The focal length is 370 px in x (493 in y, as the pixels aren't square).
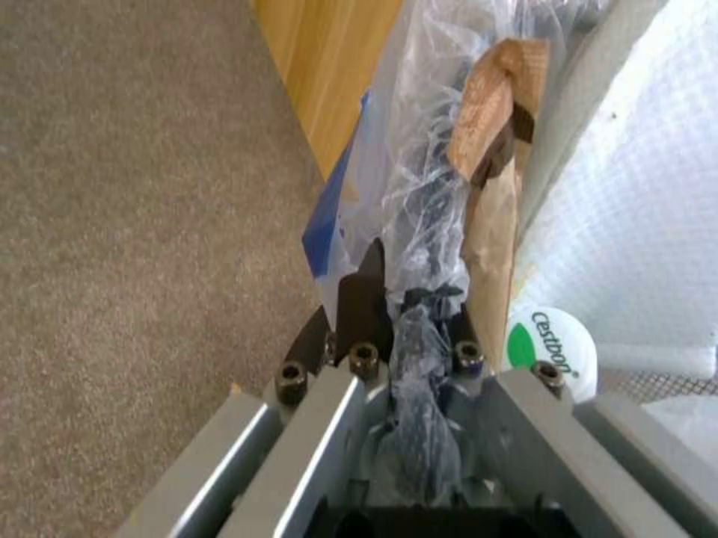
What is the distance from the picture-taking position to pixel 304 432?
0.075 metres

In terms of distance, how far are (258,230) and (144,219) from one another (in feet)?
0.405

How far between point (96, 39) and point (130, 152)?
150 millimetres

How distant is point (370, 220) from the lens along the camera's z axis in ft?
0.483

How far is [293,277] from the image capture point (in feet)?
1.451

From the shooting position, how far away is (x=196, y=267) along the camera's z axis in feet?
1.312

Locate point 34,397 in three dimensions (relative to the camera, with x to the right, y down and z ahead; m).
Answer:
(-0.270, 0.079, 0.300)

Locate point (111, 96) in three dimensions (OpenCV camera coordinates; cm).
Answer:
(-30.4, -16.3, 44.5)

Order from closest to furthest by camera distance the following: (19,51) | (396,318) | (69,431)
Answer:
(396,318), (69,431), (19,51)

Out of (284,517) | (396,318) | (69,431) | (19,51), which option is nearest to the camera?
(284,517)

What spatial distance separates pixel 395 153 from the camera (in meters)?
0.131

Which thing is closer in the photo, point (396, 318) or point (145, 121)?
point (396, 318)

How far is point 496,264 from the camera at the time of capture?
0.397ft

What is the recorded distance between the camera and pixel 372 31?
0.399m

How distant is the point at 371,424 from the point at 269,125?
0.487 metres

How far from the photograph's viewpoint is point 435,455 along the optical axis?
0.096 metres

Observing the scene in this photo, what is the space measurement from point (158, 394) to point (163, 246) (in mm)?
125

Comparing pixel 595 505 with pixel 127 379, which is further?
pixel 127 379

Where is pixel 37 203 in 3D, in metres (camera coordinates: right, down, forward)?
(-0.323, -0.052, 0.362)

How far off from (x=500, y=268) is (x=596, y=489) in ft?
0.215

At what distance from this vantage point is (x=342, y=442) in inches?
3.24

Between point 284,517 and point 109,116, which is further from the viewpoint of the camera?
point 109,116

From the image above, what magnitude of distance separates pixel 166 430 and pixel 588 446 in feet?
1.146
